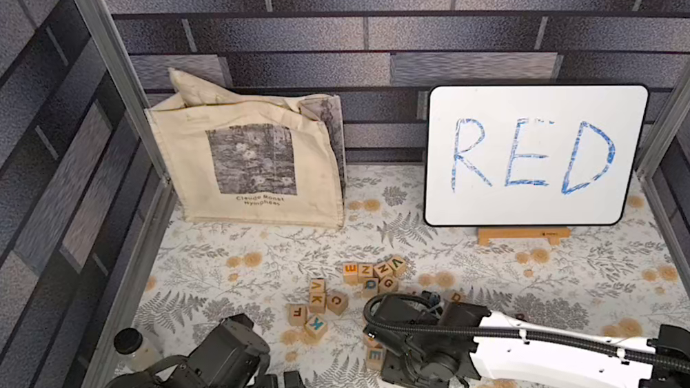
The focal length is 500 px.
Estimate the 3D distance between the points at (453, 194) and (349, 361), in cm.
38.7
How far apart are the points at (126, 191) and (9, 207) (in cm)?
35.5
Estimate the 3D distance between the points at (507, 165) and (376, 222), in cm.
31.6
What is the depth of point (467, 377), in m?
0.579
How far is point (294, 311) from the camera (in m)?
0.958
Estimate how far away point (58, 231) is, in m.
0.860
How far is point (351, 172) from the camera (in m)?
1.233
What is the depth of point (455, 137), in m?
0.970
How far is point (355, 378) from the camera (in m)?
0.901
